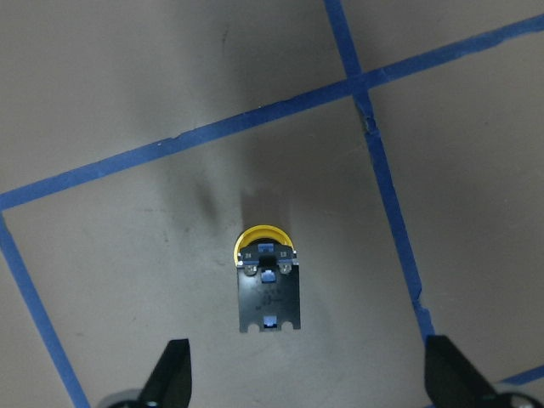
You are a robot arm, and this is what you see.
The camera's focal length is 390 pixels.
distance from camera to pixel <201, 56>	23.7 cm
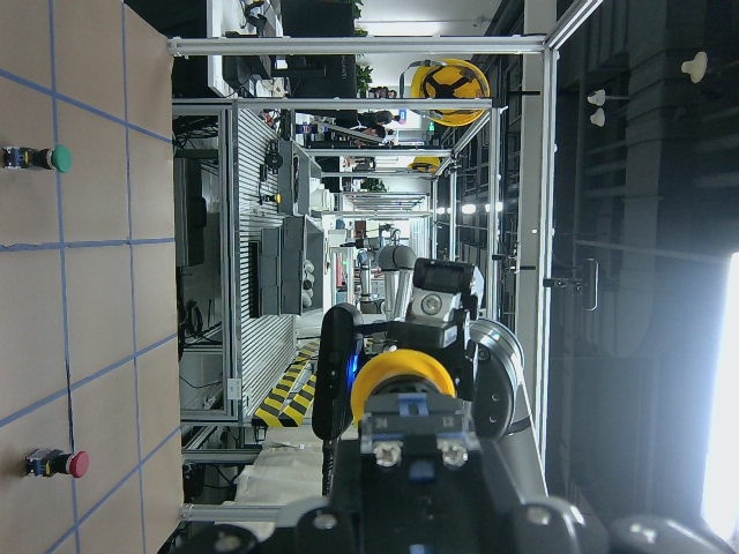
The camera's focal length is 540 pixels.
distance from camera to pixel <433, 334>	20.0 cm
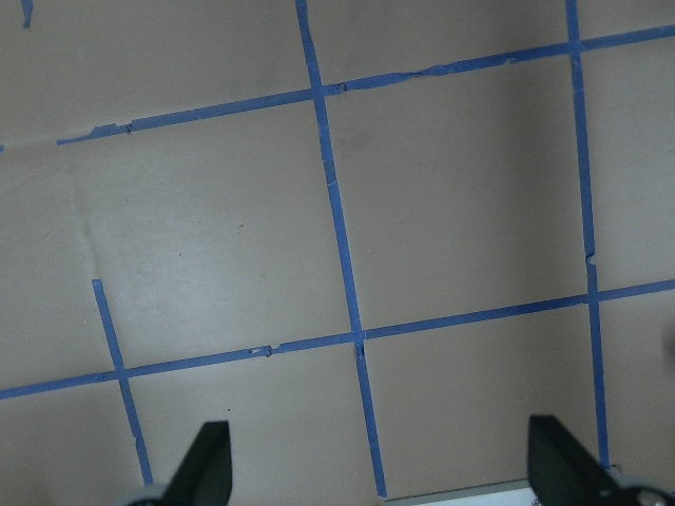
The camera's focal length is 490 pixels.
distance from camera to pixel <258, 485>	53.3 cm
